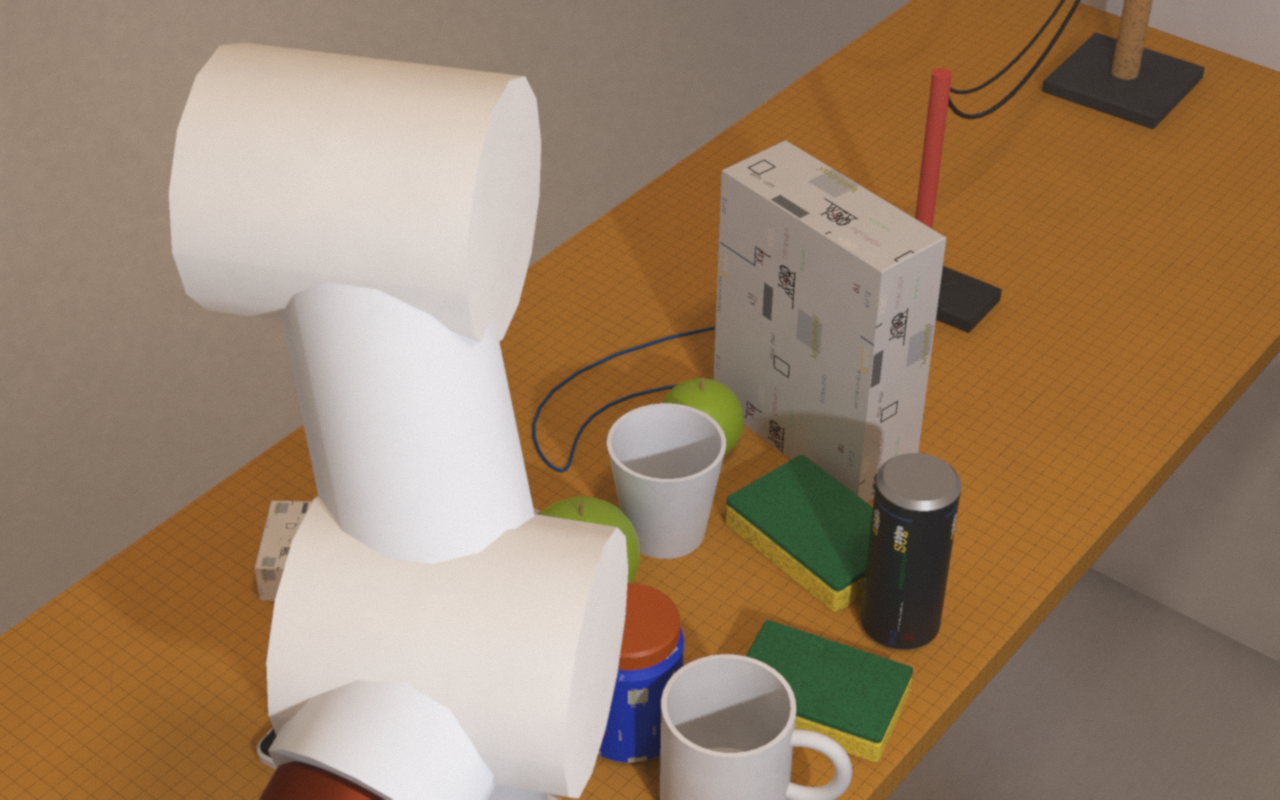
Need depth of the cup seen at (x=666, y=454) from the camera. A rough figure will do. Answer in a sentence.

It's about 1.4m away.

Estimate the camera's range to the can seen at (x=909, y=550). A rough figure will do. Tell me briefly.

Depth: 1.2m.

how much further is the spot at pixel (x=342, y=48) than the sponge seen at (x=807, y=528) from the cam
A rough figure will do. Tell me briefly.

Estimated 2.0m.

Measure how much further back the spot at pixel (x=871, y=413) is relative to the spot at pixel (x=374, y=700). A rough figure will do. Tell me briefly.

Looks like 0.7m.

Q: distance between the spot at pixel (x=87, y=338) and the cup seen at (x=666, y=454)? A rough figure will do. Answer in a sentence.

My estimate is 1.5m.

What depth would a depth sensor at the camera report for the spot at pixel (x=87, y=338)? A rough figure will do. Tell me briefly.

Approximately 2.7m.

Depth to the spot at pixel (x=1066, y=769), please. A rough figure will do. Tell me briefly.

Roughly 2.1m from the viewpoint.

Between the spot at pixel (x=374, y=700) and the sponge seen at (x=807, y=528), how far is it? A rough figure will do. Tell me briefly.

Looks like 0.7m.

